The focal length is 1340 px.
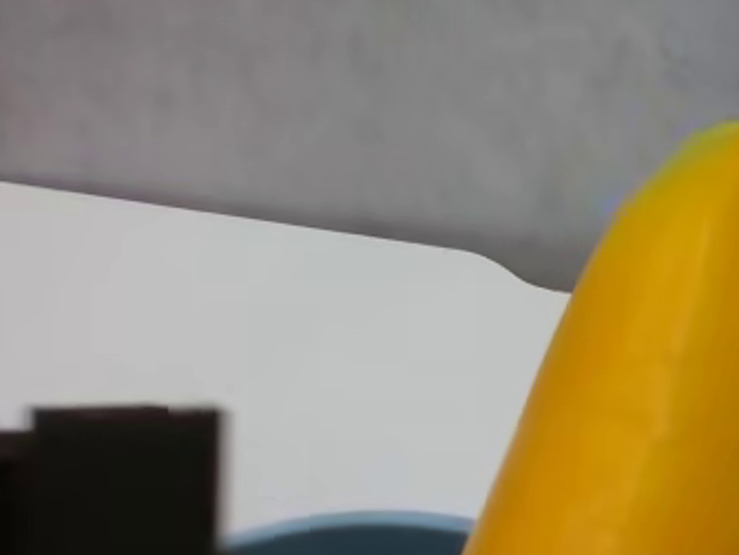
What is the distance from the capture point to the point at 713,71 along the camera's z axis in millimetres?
560

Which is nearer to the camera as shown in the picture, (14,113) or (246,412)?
(246,412)

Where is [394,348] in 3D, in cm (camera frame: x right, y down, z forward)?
(1.1, 3.1, 58.8)

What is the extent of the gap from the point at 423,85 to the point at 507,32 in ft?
0.187

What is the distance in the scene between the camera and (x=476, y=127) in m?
0.638

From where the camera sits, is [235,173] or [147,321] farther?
[235,173]

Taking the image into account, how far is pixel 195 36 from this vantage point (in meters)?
0.702

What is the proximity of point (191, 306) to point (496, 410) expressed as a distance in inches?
7.17

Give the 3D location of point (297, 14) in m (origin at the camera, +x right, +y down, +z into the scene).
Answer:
(-0.035, -0.129, 0.660)

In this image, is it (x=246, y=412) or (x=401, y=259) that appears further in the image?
(x=401, y=259)

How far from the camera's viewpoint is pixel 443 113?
0.645m

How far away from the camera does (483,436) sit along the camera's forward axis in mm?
518

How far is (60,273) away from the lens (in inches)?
27.65

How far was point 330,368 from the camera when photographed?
58.0 centimetres

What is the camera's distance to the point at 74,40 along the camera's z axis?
746mm

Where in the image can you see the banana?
(664, 474)

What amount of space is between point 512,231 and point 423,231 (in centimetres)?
5.3

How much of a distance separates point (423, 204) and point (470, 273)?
0.060m
